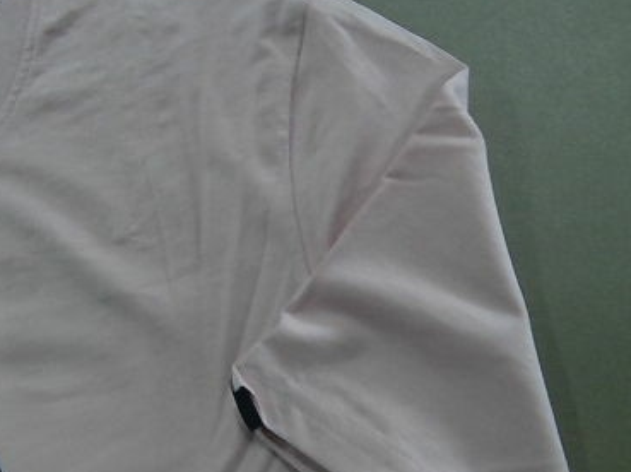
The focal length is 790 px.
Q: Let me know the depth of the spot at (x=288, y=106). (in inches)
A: Roughly 12.1 in.
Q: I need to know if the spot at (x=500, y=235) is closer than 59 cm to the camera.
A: Yes.
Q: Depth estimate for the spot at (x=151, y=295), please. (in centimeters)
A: It's 29.9 cm away.
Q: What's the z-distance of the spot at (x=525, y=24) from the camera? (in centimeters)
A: 30.0 cm.
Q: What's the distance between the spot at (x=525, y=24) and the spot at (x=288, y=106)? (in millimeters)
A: approx 94 mm
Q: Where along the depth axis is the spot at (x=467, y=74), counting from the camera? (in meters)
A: 0.297 m or so.
